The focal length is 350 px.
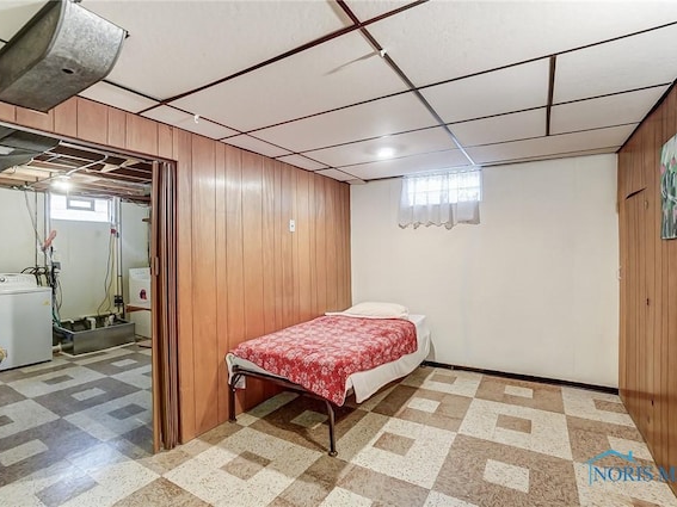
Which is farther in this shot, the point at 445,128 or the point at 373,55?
the point at 445,128

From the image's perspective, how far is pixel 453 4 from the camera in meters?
1.36

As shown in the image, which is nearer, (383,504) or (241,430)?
(383,504)

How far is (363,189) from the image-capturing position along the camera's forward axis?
4991mm

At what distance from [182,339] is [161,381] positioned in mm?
345

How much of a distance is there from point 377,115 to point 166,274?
1.95 metres

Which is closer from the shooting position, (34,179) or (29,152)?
(29,152)

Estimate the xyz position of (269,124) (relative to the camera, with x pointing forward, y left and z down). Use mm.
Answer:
(2646, 522, -969)

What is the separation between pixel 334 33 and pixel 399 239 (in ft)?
11.1

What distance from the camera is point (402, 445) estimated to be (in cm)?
267

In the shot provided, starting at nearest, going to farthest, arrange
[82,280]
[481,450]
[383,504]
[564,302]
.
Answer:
1. [383,504]
2. [481,450]
3. [564,302]
4. [82,280]

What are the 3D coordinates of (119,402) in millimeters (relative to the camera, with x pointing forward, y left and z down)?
(3435, 2148, 1465)

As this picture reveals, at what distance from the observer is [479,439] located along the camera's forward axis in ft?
8.98

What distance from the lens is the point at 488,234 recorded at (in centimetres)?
419

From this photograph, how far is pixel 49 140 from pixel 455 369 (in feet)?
14.8

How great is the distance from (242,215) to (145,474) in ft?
6.88

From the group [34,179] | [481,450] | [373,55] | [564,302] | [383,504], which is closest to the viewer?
[373,55]

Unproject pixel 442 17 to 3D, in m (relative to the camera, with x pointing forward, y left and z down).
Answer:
(1.43, -0.42, -0.96)

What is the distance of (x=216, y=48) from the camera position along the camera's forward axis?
162cm

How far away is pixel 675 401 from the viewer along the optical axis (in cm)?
210

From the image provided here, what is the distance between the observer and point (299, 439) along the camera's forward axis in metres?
2.75

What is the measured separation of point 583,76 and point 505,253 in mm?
2433

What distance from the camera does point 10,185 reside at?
4.92 m
